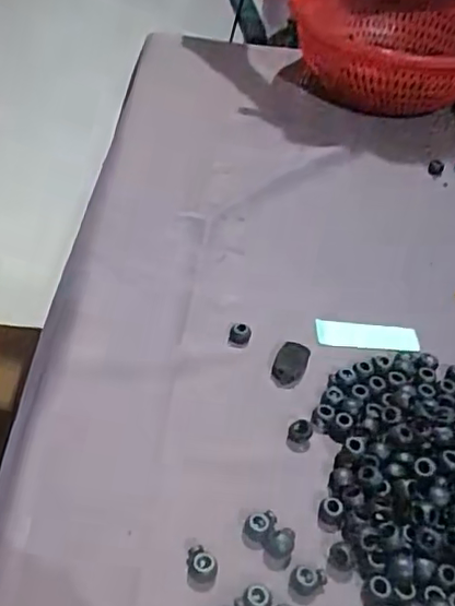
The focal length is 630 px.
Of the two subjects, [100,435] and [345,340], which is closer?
[100,435]

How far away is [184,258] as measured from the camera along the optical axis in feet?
1.77

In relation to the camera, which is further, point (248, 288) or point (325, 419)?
point (248, 288)

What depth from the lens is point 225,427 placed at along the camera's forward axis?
0.41 meters

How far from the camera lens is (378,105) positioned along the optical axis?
0.74m

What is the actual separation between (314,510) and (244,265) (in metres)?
0.23

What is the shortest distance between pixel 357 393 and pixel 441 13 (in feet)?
1.98

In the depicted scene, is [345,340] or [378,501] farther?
[345,340]

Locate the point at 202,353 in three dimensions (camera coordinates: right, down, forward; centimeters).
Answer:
(-1.8, 3.7, 46.0)

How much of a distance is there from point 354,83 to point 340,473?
487 millimetres

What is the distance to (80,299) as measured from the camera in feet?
1.60

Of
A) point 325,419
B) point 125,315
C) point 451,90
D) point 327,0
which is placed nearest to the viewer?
point 325,419

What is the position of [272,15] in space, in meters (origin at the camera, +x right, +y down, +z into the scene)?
(0.083, -0.527, 1.203)

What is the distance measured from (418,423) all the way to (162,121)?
0.56 m

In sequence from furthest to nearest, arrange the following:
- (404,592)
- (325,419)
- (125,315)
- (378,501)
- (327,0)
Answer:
(327,0)
(125,315)
(325,419)
(378,501)
(404,592)

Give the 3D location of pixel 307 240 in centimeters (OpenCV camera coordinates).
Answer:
(7.1, -5.4, 56.3)

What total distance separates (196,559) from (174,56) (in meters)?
0.67

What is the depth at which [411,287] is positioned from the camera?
0.55 m

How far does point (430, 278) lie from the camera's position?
559 millimetres

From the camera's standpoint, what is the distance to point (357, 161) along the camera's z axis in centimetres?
67.4

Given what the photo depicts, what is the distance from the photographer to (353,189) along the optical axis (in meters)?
0.62

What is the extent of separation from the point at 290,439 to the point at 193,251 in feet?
0.68

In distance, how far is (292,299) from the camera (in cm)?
50.8
